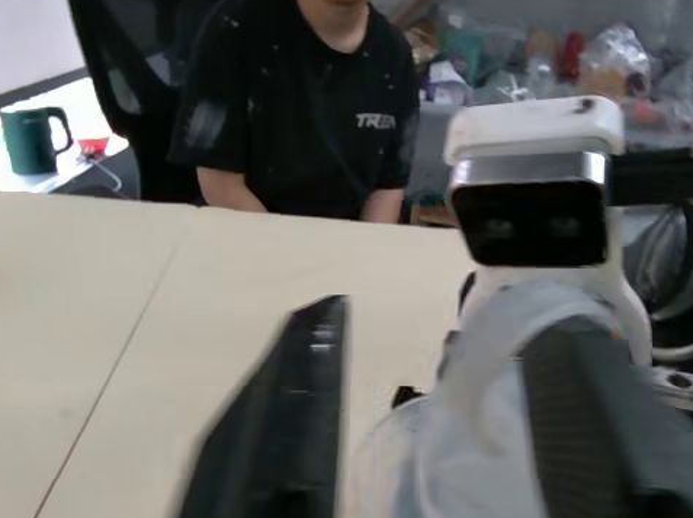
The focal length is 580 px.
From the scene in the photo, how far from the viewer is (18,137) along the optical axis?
1414 mm

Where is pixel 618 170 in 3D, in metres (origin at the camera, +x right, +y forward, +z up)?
(0.069, 0.142, 0.022)

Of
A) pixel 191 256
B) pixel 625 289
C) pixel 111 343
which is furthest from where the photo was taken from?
pixel 191 256

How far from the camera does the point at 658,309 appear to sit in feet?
0.97

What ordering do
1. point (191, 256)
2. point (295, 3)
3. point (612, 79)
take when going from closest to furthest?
point (191, 256) < point (295, 3) < point (612, 79)

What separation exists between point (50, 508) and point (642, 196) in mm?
342

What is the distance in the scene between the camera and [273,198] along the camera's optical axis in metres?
0.94

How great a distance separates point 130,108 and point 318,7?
44.2cm

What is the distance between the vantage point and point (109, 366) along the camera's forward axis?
0.43 metres

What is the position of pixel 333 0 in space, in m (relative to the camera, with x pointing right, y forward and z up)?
(-0.018, 0.832, 0.373)

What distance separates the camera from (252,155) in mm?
913

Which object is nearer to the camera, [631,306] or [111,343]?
[631,306]

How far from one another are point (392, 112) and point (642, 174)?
0.83 metres

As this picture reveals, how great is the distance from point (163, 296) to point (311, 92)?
0.48m

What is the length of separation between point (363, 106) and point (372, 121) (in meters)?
0.03

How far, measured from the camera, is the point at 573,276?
0.17 m

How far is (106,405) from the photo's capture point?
396 millimetres

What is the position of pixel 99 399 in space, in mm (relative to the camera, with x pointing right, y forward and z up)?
(-171, 401, -98)

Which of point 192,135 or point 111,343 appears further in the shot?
point 192,135

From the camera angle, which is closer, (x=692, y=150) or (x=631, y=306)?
(x=692, y=150)

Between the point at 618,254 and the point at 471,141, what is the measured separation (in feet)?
0.19

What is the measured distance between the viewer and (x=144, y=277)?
0.54m

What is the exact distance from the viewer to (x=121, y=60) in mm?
1069
